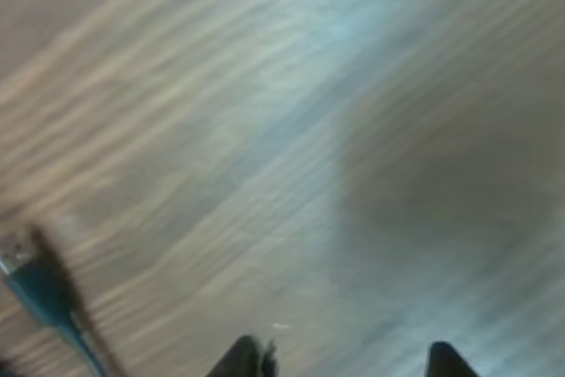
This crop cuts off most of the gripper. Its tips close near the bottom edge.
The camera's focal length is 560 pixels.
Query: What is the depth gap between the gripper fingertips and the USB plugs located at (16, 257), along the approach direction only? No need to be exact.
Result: 5 inches
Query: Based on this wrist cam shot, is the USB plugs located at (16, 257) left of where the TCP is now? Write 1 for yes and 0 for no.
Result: 1
